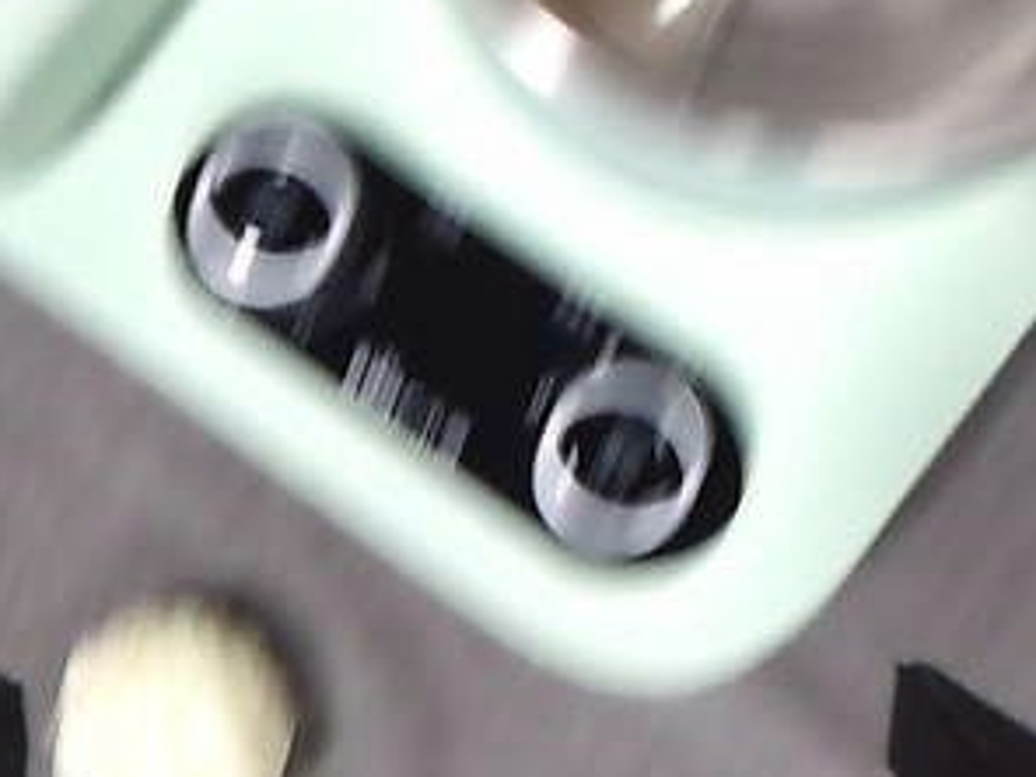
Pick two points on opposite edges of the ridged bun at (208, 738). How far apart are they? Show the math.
True size ≈ 5.3 cm
Edges: (57, 738), (295, 738)
Apparent size = 295 - 57 = 238 px
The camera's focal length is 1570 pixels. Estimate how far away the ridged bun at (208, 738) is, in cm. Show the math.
Depth = focal length × true size / apparent size = 1570 × 5.3 / 238 = 35.0 cm
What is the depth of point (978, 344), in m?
0.318
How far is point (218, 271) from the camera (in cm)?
31.3
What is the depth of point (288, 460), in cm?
32.9
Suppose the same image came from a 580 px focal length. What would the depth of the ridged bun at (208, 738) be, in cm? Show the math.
Depth = focal length × true size / apparent size = 580 × 5.3 / 238 = 12.9 cm
